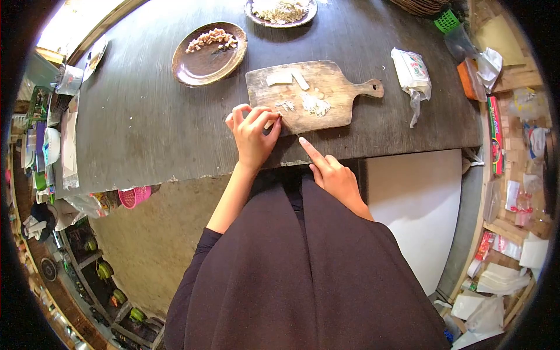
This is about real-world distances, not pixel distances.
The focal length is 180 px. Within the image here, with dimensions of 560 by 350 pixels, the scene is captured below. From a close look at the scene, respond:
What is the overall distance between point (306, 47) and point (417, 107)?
32.7 cm

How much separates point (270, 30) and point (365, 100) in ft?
0.96

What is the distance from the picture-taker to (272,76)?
0.35 metres

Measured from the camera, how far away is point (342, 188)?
296 millimetres

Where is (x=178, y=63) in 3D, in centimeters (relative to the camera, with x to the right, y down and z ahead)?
(-26.2, -27.3, 33.2)

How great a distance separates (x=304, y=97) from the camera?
0.36 m

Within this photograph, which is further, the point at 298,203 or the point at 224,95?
the point at 224,95

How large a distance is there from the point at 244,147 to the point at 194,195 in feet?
4.26

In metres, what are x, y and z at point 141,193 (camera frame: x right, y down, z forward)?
(-1.189, 0.172, 1.160)

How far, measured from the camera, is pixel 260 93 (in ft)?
1.16

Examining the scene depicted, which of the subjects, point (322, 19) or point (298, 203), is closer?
point (298, 203)

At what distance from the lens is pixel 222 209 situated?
1.138ft

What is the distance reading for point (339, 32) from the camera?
35.0 centimetres

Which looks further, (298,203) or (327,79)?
(327,79)

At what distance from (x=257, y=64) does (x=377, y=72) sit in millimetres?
299

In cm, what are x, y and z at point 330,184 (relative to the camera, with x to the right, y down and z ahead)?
(8.1, 1.9, 30.1)

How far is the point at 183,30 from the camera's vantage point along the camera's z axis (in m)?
0.34

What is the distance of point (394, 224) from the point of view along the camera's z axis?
498mm

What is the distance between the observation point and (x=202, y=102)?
36.7 cm

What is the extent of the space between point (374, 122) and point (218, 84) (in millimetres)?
374

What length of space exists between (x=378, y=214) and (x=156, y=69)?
0.80 meters
